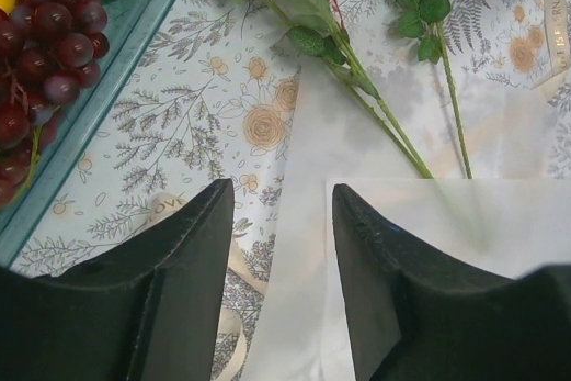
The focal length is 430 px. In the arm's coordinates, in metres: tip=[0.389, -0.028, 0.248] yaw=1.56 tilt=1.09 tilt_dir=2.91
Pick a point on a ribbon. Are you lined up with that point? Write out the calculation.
Ribbon: at (166, 203)
Where the gripper would land if lowered straight down: (176, 203)
Error right in the image ≈ -0.008 m
Error up in the image ≈ 0.000 m
Image right, in the arm's axes = (cos(yaw), sin(yaw)) = (cos(1.56), sin(1.56)) = (0.011, 1.000)
Image up, in the arm's axes = (-sin(yaw), cos(yaw)) = (-1.000, 0.011)
Move = error right · image right + error up · image up = -0.008 · (0.011, 1.000) + 0.000 · (-1.000, 0.011) = (0.000, -0.008) m
New position = tip + move = (0.389, -0.028) + (0.000, -0.008) = (0.389, -0.036) m
Length of the move = √(0.000² + (-0.008)²) = 0.008 m
Lined up (within 0.02 m)? 0.008 < 0.02, so yes
